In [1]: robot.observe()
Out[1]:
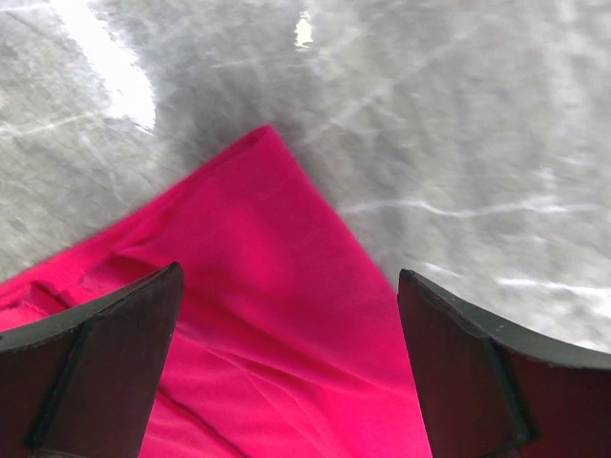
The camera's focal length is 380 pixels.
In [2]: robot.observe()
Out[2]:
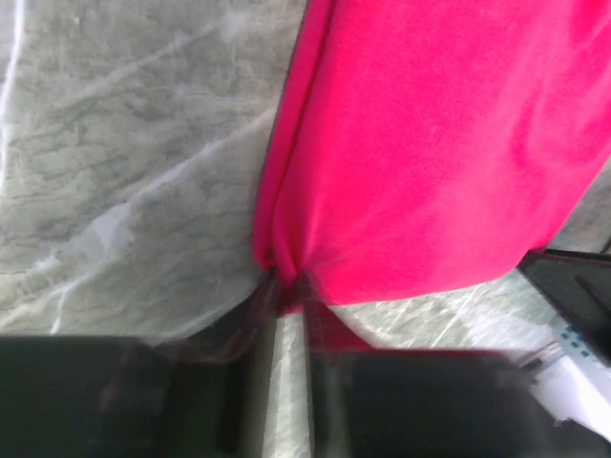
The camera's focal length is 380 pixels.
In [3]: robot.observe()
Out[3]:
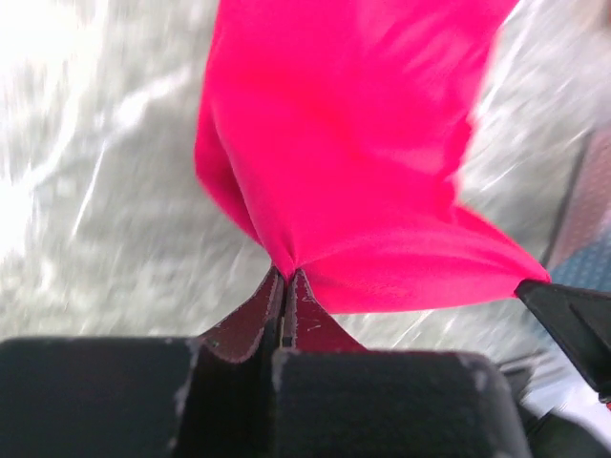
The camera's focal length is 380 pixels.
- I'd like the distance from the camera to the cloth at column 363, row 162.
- About 11 in.
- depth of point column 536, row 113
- About 15 in.
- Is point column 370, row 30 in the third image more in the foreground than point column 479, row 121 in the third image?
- Yep.
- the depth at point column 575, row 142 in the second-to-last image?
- About 8 in.
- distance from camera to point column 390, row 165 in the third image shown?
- About 11 in.
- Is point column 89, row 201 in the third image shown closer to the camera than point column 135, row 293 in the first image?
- Nope.
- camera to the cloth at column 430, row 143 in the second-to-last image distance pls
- About 6 in.
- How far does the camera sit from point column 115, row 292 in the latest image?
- About 9 in.
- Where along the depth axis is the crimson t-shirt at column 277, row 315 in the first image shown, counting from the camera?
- About 7 in.
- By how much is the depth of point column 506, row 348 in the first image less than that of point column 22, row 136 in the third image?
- 5 in.
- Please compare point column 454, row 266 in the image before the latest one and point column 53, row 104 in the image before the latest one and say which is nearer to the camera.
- Point column 53, row 104 in the image before the latest one.
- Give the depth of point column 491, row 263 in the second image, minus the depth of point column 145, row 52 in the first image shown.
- 4 in.
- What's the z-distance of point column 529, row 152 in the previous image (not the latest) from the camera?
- About 7 in.
